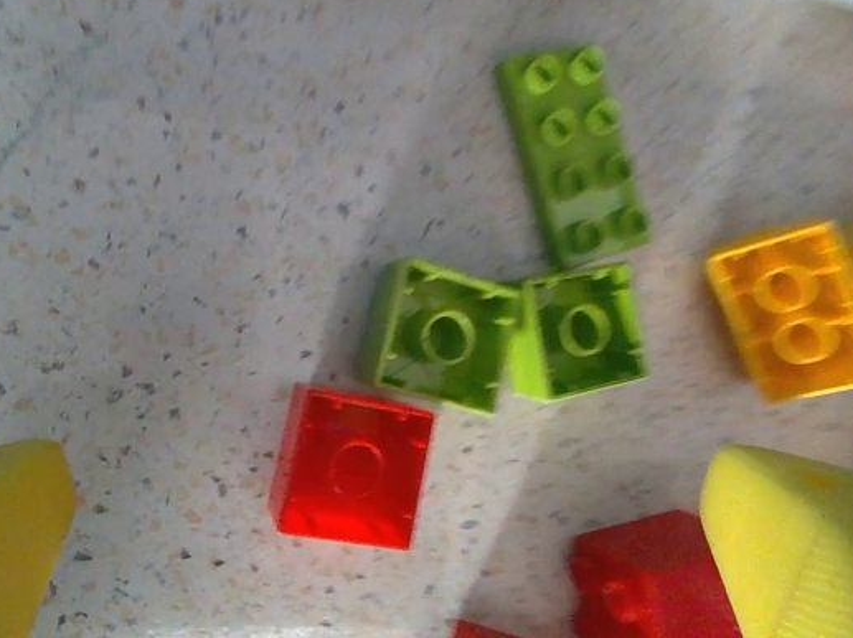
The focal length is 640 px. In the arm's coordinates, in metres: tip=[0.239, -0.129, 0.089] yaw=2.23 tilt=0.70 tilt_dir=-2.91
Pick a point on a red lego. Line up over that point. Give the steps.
Red lego: pixel (348, 477)
Where the gripper would land: (306, 428)
Error right in the image ≈ 0.010 m
Error up in the image ≈ -0.012 m
Image right, in the arm's axes = (cos(yaw), sin(yaw)) = (cos(2.23), sin(2.23)) = (-0.612, 0.790)
Image up, in the arm's axes = (-sin(yaw), cos(yaw)) = (-0.790, -0.612)
Move = error right × image right + error up × image up = 0.010 × (-0.612, 0.790) + (-0.012) × (-0.790, -0.612) = (0.003, 0.015) m
New position = tip + move = (0.239, -0.129) + (0.003, 0.015) = (0.242, -0.114) m
Length of the move = √(0.003² + 0.015²) = 0.015 m
Lined up before the move (within 0.02 m)? 0.015 < 0.02, so yes
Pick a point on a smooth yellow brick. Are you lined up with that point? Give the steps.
Smooth yellow brick: pixel (784, 284)
Where the gripper would land: (306, 428)
Error right in the image ≈ 0.139 m
Error up in the image ≈ 0.036 m
Image right, in the arm's axes = (cos(yaw), sin(yaw)) = (cos(2.23), sin(2.23)) = (-0.612, 0.790)
Image up, in the arm's axes = (-sin(yaw), cos(yaw)) = (-0.790, -0.612)
Move = error right × image right + error up × image up = 0.139 × (-0.612, 0.790) + 0.036 × (-0.790, -0.612) = (-0.114, 0.088) m
New position = tip + move = (0.239, -0.129) + (-0.114, 0.088) = (0.125, -0.041) m
Length of the move = √((-0.114)² + 0.088²) = 0.144 m
Lined up (within 0.02 m)? 0.144 ≥ 0.02, so no
